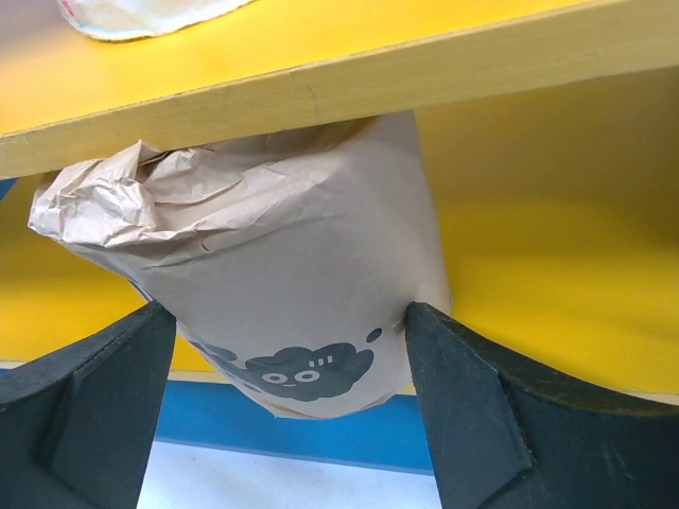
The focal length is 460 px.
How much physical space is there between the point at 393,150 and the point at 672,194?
151mm

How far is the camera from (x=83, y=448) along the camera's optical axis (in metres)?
0.082

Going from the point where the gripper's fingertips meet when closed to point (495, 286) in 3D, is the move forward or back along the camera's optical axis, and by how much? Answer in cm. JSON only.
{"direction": "forward", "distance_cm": 4.3}

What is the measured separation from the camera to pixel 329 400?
0.149 metres

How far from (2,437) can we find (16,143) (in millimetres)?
70

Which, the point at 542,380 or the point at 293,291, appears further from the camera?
the point at 293,291

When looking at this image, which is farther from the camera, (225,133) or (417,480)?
(417,480)

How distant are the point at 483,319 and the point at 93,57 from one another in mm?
158

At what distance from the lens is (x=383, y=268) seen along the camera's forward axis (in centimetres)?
11.6

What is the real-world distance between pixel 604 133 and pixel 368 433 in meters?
0.216

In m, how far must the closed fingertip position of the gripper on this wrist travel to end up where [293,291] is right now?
0.041

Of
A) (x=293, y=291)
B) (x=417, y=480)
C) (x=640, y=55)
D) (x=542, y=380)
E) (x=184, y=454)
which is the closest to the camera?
(x=640, y=55)

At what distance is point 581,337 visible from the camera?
0.560 feet

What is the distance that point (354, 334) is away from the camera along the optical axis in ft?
0.418

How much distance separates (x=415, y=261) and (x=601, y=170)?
0.445 ft

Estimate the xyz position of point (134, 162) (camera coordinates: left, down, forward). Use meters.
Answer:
(0.042, -0.019, 0.091)

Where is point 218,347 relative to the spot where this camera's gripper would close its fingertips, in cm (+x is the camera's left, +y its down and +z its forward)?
(1.7, 0.7, -2.6)

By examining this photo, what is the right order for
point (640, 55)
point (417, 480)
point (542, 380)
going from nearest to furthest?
point (640, 55) → point (542, 380) → point (417, 480)

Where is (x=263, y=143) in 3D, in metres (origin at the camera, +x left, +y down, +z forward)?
(0.017, -0.024, 0.101)

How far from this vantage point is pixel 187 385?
35.6cm

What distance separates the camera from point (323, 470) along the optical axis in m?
0.303

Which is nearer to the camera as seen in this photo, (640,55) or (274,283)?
(640,55)

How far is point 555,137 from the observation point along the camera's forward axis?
234 millimetres

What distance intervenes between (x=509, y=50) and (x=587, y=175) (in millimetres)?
169

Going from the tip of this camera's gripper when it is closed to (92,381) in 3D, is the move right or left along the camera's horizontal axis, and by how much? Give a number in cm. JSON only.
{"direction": "left", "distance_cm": 3.2}

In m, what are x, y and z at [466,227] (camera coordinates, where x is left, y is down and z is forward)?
(-0.057, -0.012, 0.215)

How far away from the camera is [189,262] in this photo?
0.319 feet
